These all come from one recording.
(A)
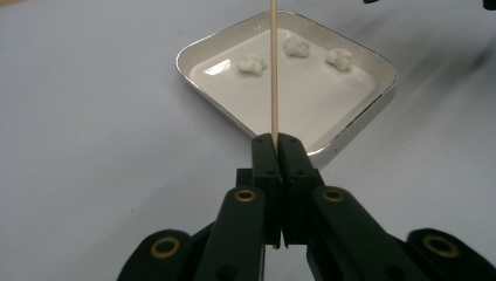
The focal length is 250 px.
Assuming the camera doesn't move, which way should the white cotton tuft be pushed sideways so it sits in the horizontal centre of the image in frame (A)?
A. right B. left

B

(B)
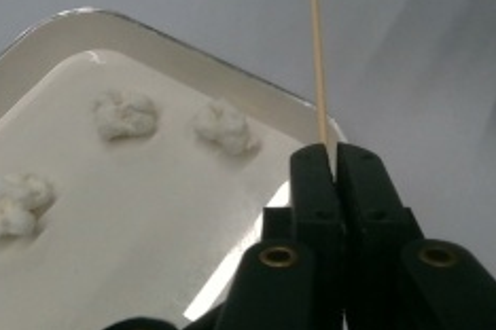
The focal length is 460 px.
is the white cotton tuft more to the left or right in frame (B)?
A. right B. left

B

